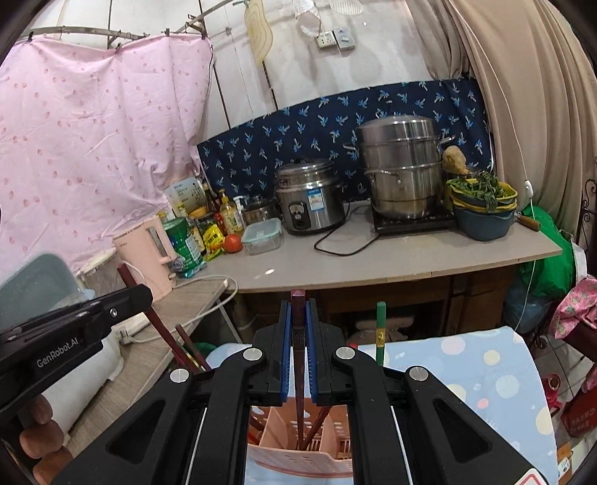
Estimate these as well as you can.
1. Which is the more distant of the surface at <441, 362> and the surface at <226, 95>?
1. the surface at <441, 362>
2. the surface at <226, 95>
2
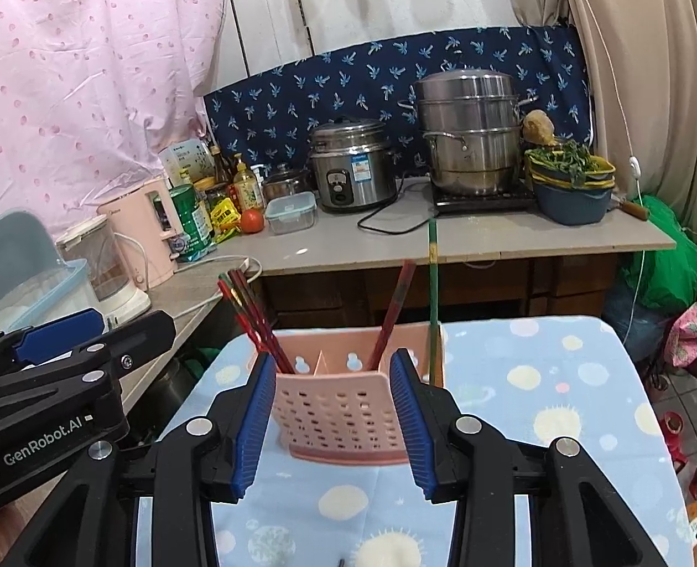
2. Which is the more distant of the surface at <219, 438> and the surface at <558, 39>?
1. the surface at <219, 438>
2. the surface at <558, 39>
2
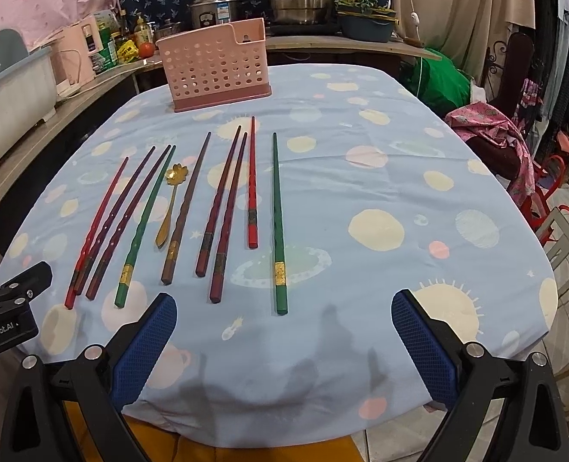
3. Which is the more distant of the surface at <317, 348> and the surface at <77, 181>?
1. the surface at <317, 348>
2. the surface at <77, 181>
2
